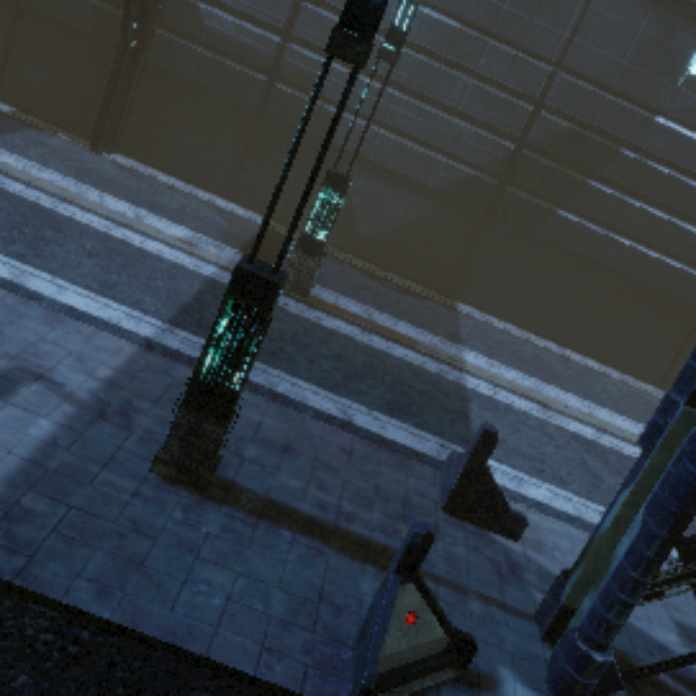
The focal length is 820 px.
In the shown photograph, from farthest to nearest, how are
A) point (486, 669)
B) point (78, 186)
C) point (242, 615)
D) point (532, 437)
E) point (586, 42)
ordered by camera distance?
point (586, 42)
point (78, 186)
point (532, 437)
point (486, 669)
point (242, 615)

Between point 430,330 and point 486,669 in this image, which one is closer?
point 486,669

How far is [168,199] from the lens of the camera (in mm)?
18464

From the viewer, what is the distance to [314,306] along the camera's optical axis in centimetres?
1587

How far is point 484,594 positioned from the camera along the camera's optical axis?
30.1 ft

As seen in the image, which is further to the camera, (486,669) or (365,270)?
(365,270)

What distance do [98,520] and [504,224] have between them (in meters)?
14.5

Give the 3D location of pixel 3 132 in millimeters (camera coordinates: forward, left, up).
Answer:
(17991, 7343, 4628)

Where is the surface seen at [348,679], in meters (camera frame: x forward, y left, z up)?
(7.15, -0.01, -2.88)

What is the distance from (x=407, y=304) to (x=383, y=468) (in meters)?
8.10

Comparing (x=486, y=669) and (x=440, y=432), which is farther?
(x=440, y=432)

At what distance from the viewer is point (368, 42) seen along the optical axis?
728 cm

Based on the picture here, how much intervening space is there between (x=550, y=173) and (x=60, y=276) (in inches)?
466

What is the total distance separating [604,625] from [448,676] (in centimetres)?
155

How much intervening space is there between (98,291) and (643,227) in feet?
43.0

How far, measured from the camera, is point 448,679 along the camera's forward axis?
7.61 meters

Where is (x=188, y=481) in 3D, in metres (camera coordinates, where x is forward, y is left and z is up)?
(8.71, 1.65, -1.40)

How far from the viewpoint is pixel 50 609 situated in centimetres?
673

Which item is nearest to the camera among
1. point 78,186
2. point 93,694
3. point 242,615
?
point 93,694

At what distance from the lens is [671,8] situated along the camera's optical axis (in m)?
18.1

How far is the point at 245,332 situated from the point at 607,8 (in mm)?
14153

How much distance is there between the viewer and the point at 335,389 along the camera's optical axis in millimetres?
12683

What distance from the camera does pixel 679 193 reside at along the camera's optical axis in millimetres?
19191
